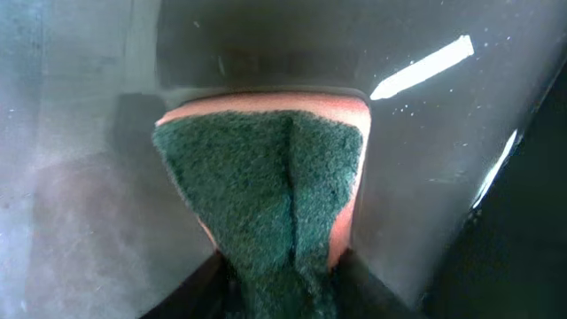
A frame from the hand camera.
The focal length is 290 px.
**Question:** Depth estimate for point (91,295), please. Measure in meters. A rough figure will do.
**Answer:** 0.11 m.

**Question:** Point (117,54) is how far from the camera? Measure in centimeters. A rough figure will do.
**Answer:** 9 cm.

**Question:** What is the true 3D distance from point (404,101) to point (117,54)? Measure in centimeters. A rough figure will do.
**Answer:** 9 cm.

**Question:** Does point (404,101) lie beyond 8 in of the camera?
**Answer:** No.

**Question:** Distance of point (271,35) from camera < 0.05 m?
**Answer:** No.

